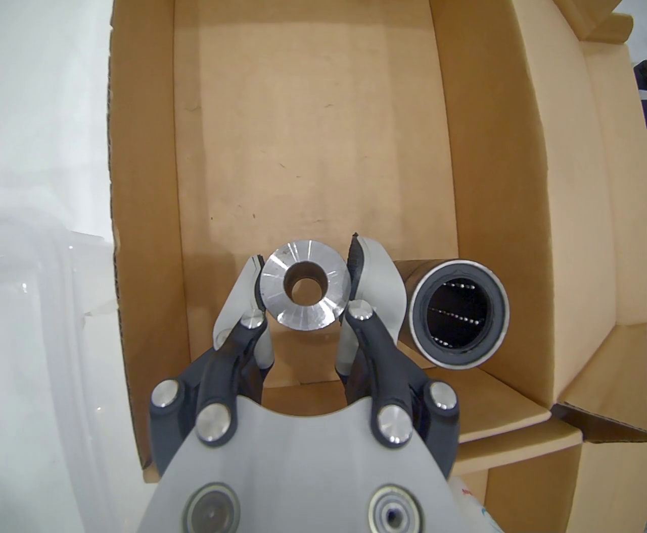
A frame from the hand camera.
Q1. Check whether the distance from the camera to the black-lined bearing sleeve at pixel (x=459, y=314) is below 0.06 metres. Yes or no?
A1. No

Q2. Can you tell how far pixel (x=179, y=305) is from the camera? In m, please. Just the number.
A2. 0.154

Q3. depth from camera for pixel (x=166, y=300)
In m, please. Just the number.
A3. 0.138

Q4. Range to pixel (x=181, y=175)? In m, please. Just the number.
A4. 0.164

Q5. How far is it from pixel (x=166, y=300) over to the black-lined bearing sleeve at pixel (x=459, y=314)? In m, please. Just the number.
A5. 0.163

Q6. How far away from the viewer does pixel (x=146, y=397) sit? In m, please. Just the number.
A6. 0.108

